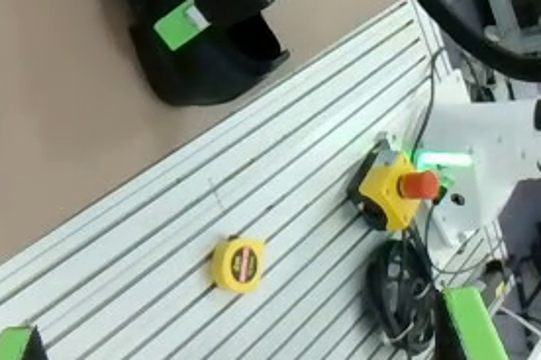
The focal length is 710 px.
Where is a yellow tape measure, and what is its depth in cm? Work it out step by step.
Pixel: (234, 263)
Endpoints: (234, 292), (239, 237)
Apparent size = √((239 − 234)² + (292 − 237)²) = 55 px
True size ≈ 5.9 cm
Distance from the camera = focal length × true size ÷ apparent size = 710 × 5.9 ÷ 55 = 76.2 cm
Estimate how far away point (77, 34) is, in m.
0.505
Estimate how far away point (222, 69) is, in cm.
49.5
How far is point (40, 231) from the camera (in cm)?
47.3
